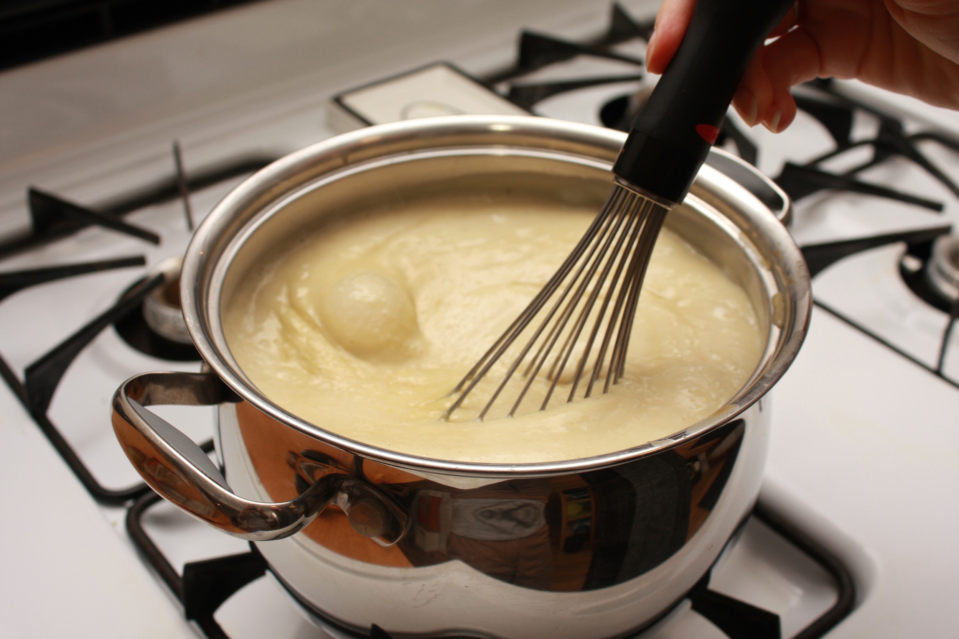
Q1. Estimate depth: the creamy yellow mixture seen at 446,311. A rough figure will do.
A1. about 16 in

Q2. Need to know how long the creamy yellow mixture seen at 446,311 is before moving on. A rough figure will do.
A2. about 8 in

